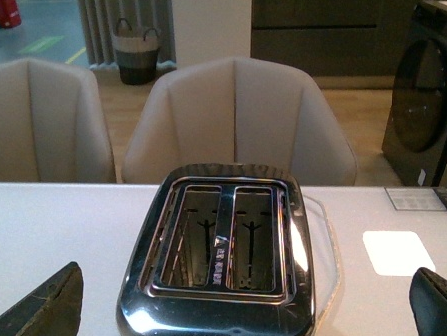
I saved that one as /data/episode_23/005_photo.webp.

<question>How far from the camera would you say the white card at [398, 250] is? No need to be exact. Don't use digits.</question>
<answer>sixty-two centimetres</answer>
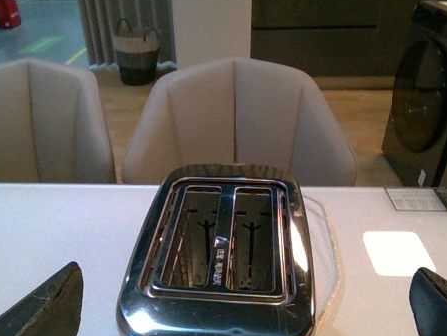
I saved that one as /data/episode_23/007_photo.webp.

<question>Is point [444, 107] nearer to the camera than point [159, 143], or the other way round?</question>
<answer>point [159, 143]</answer>
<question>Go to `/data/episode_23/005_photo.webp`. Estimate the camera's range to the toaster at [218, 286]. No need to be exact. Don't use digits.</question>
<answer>thirty centimetres</answer>
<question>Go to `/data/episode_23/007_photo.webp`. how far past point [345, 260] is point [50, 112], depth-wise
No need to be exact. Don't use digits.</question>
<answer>thirty-five centimetres</answer>
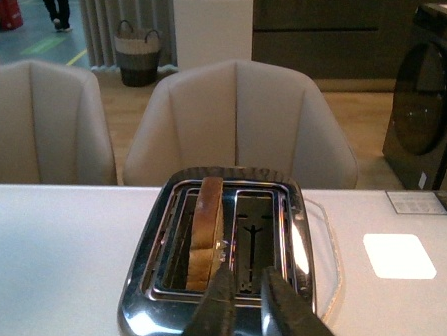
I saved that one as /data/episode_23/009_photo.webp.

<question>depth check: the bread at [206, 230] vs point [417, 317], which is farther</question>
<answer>point [417, 317]</answer>
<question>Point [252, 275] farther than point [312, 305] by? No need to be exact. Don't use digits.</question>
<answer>eighteen centimetres</answer>
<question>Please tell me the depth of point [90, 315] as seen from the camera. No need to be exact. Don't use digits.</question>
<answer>fifty-one centimetres</answer>
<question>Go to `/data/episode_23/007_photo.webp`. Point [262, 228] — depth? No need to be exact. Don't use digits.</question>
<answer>forty-four centimetres</answer>
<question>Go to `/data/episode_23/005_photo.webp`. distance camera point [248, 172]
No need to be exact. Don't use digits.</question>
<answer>forty-four centimetres</answer>
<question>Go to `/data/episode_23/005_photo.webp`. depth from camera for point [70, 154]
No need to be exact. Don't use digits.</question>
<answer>ninety-four centimetres</answer>
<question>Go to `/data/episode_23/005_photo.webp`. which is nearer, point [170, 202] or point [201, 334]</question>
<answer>point [201, 334]</answer>
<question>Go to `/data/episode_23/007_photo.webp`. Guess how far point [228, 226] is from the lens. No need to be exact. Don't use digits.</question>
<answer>thirty-seven centimetres</answer>
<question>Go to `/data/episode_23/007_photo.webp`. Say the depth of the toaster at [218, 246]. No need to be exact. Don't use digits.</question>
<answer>thirty-four centimetres</answer>
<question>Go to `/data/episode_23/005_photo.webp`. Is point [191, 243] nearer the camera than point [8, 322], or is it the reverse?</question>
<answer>point [8, 322]</answer>
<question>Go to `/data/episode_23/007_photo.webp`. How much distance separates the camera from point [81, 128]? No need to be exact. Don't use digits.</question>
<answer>ninety centimetres</answer>
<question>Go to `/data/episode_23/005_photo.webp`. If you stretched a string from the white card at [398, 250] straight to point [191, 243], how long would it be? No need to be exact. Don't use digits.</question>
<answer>thirty-five centimetres</answer>
